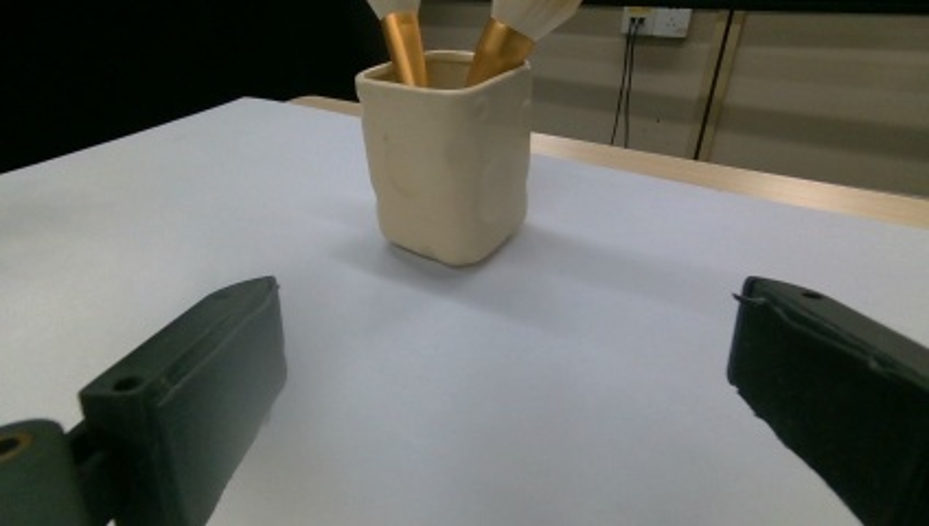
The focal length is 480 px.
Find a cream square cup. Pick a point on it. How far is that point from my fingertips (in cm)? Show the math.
Where the fingertips would meet: at (501, 289), depth: about 11.2 cm
Cream square cup: at (445, 130), depth: about 23.9 cm
Forward = object depth - fingertip depth = 23.9 - 11.2 = 12.7 cm
Right of the fingertips: about -1.8 cm
Down from the fingertips: about -7.2 cm
Straight-line distance = sqrt(forward^2 + right^2 + down^2) = sqrt(12.7^2 + (-1.8)^2 + (-7.2)^2) = 14.7 cm
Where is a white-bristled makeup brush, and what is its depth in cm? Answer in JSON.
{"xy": [498, 53], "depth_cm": 25.8}
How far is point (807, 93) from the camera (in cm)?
118.8
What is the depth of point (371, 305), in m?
0.270
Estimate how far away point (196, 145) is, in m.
0.499
